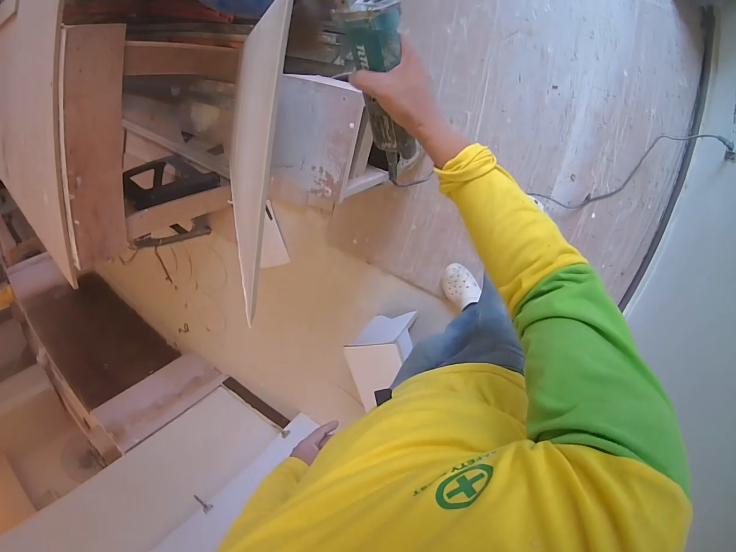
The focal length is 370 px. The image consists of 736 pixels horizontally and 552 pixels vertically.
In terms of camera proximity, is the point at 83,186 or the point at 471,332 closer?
the point at 471,332

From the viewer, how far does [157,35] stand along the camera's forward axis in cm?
147.0

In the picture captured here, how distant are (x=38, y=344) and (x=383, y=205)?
3.076 metres

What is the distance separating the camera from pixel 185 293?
7.070 feet

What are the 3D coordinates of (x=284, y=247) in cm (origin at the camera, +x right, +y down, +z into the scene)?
(-36.8, -12.6, 159.8)

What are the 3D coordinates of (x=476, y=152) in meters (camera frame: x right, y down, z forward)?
(0.120, -0.129, 0.367)

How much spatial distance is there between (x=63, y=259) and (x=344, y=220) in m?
1.122

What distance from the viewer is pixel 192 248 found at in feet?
6.313

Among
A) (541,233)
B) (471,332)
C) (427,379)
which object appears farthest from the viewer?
(471,332)

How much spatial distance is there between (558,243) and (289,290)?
4.849ft

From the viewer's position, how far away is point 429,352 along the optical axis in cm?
83.6

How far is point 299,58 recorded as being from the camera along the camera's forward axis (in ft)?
4.058

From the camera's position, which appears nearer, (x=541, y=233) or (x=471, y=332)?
(x=541, y=233)

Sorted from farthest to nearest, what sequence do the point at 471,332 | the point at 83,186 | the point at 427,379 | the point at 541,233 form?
1. the point at 83,186
2. the point at 471,332
3. the point at 427,379
4. the point at 541,233

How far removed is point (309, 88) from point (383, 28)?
33.9 centimetres

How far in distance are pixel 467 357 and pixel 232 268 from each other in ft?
4.994

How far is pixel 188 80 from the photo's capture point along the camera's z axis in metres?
1.463

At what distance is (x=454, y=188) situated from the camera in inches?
15.05

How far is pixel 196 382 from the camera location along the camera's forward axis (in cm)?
220.3

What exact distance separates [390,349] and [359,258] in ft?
1.372

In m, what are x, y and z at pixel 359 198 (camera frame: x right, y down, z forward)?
(-0.028, -0.285, 1.334)

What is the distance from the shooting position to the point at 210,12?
107.3cm
